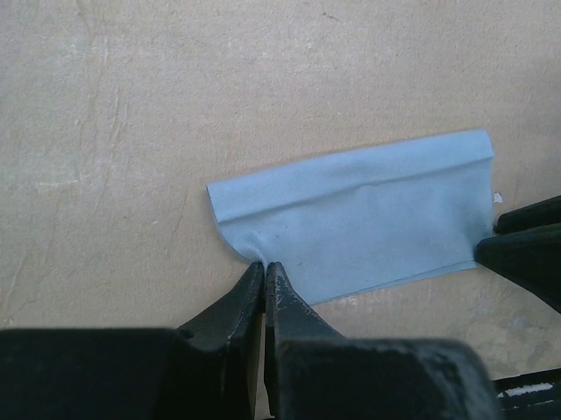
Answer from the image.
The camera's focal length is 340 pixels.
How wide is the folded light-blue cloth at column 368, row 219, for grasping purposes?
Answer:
Somewhere near 2.6in.
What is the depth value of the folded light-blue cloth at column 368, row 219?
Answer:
Its depth is about 6.4in.
